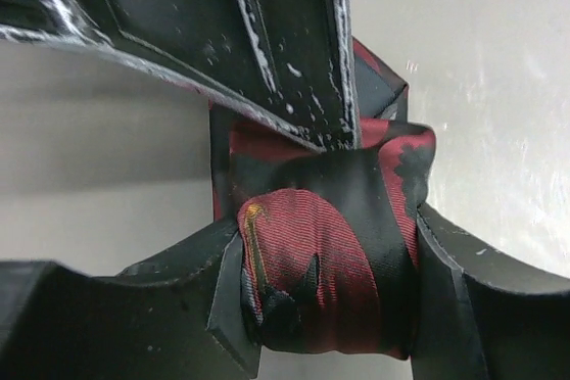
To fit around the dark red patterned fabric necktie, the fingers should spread 45 millimeters.
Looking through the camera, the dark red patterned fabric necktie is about 101 millimeters away.
